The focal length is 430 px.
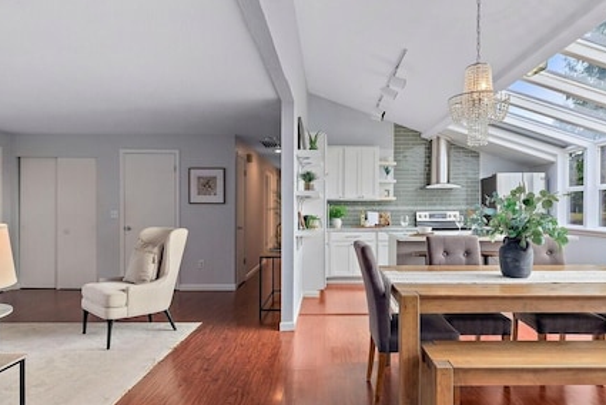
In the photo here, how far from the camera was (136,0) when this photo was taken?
8.34 feet

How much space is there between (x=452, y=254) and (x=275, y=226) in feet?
25.4

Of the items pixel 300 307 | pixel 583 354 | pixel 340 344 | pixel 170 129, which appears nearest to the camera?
pixel 583 354

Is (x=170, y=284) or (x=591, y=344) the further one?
(x=170, y=284)

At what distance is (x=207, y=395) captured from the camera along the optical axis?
8.64 feet

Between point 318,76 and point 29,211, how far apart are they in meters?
4.56

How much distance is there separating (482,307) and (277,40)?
213 centimetres

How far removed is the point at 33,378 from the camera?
9.66ft

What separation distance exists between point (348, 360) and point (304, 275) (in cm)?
234

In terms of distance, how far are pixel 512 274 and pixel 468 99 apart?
1.23 m

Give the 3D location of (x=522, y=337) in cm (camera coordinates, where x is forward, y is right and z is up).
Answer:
(359, 191, -117)

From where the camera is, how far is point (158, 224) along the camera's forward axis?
6.29 m

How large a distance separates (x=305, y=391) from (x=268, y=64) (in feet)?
7.61

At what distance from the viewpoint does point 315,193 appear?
4.60m

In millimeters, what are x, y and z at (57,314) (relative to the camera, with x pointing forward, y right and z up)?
(4787, -2634, -1214)

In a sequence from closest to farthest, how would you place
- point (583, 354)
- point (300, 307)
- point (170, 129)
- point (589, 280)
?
point (583, 354) < point (589, 280) < point (300, 307) < point (170, 129)

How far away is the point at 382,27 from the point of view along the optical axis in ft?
12.1

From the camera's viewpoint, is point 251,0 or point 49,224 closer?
point 251,0

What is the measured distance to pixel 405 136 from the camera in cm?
678

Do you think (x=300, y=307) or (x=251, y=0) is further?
(x=300, y=307)

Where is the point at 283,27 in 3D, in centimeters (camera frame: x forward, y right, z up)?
(322, -14, 129)

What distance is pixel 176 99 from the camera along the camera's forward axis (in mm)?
4473

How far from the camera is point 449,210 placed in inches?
263
